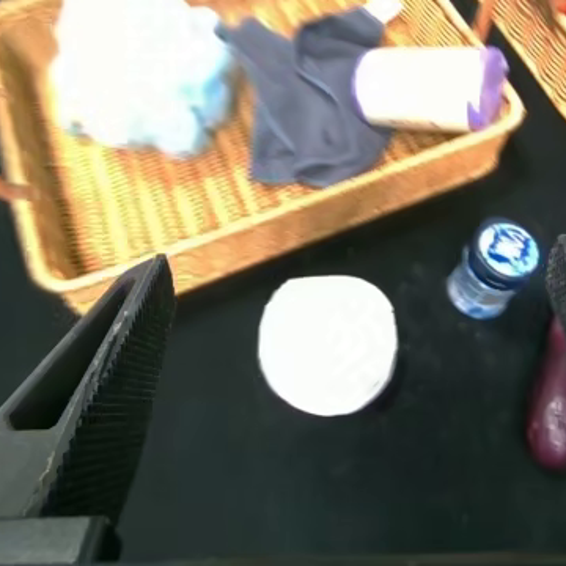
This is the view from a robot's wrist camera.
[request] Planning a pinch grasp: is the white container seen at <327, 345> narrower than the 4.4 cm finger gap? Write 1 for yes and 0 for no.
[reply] 0
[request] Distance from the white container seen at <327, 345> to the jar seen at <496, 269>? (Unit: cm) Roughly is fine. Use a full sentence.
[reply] Going straight from the jar seen at <496, 269> to the white container seen at <327, 345> covers 13 cm.
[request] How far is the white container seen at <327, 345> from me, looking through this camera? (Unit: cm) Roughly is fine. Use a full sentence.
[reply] The photo places the white container seen at <327, 345> at a depth of 38 cm.
